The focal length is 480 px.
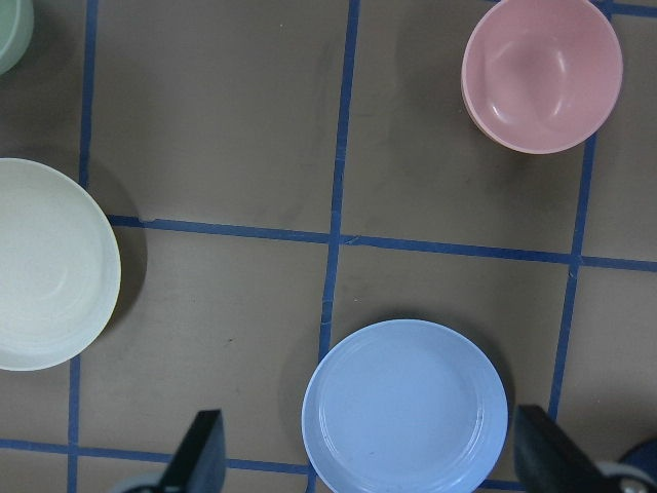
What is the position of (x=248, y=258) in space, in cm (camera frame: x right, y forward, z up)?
(-8.1, 47.1, -1.2)

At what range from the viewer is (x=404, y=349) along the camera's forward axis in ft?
1.558

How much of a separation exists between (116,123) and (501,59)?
0.369 metres

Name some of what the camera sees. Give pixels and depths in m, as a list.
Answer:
- blue plate [406,408]: 0.482 m

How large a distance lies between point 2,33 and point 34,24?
0.029 m

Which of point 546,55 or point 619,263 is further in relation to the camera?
point 619,263

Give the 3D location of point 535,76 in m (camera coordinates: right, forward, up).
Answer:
(0.191, 0.445, 0.159)

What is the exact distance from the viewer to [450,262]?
1.547 feet

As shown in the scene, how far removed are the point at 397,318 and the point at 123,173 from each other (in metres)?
0.304

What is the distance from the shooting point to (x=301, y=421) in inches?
18.43

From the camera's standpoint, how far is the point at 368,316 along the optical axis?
1.566 ft

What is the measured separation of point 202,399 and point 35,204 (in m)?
0.250

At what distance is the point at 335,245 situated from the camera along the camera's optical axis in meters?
0.470

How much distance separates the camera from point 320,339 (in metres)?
0.480

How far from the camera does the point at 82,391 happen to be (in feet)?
1.588

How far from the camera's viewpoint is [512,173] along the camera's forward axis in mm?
463
